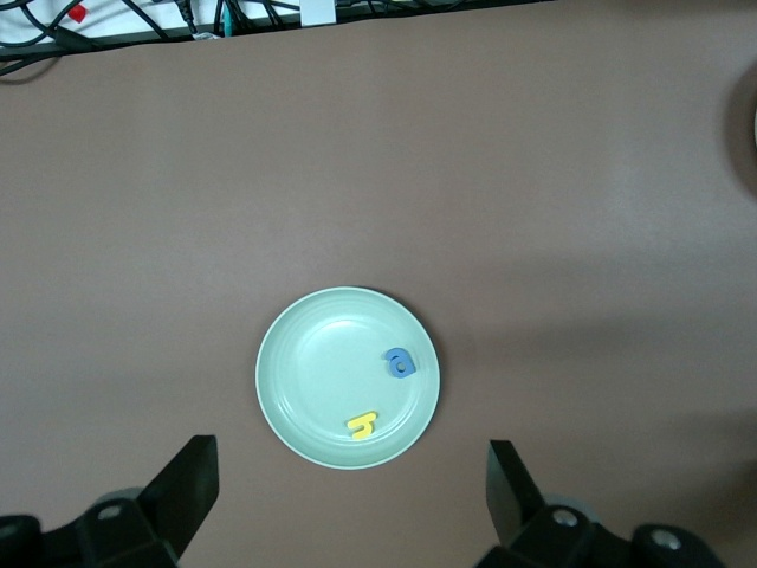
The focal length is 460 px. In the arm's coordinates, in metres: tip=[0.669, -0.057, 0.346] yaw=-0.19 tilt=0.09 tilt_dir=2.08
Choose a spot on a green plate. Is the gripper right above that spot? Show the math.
Green plate: pixel (327, 373)
Where the gripper would land: (392, 339)
Gap right in the image ≈ -0.074 m
Gap up in the image ≈ -0.038 m
Image right, in the arm's axes = (cos(yaw), sin(yaw)) = (cos(-0.19), sin(-0.19)) = (0.982, -0.189)
Image up, in the arm's axes = (-sin(yaw), cos(yaw)) = (0.189, 0.982)
Move = gap right · image right + gap up · image up = -0.074 · (0.982, -0.189) + (-0.038) · (0.189, 0.982) = (-0.080, -0.023) m
Target = tip + move = (0.669, -0.057) + (-0.080, -0.023) = (0.589, -0.080) m
Distance to move = √((-0.080)² + (-0.023)²) = 0.083 m
Lined up (within 0.02 m)? 0.083 ≥ 0.02, so no
